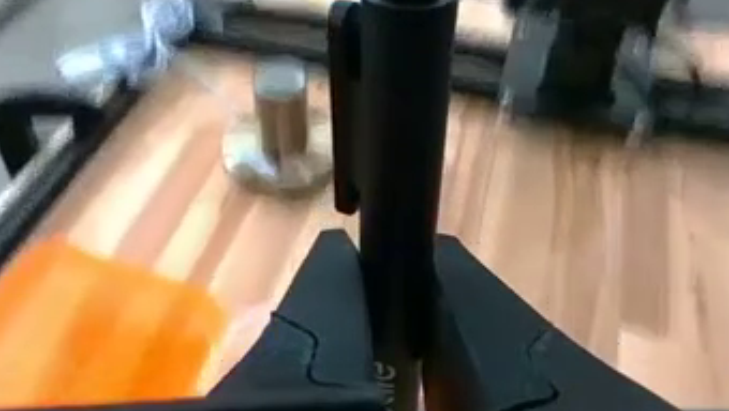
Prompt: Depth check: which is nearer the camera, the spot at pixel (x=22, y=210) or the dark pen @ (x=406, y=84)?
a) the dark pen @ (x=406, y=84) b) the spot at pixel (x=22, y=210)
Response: a

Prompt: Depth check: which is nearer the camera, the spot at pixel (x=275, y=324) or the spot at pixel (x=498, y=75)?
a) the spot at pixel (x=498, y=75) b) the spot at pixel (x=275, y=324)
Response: b

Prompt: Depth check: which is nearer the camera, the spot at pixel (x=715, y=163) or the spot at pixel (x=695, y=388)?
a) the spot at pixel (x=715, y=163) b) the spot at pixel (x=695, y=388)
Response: b

